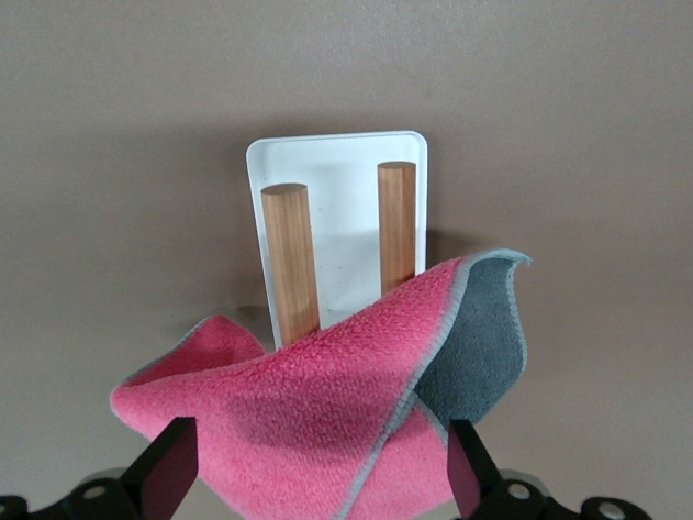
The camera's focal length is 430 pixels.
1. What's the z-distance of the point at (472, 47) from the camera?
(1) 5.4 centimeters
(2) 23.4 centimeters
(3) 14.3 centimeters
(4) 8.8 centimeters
2
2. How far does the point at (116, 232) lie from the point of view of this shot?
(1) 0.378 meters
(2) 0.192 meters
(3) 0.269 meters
3
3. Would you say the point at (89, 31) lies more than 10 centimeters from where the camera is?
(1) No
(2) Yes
2
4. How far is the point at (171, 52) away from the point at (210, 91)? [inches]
1.1 inches
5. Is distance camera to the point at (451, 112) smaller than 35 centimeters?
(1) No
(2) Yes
2
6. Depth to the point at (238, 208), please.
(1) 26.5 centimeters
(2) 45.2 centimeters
1
